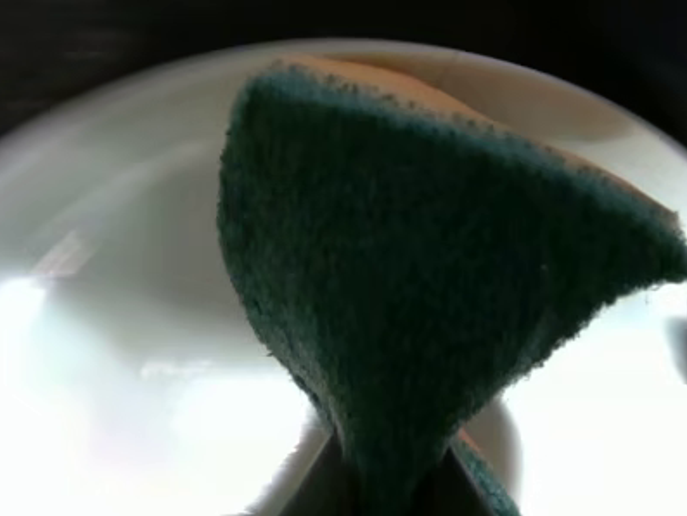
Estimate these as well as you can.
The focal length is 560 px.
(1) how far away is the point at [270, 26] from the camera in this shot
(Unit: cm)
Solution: 9.9
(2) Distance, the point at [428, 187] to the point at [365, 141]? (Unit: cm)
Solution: 1.0
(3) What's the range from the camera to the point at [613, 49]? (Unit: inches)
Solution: 4.1
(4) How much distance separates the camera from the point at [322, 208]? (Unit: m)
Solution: 0.074
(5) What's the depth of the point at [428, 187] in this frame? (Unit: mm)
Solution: 69
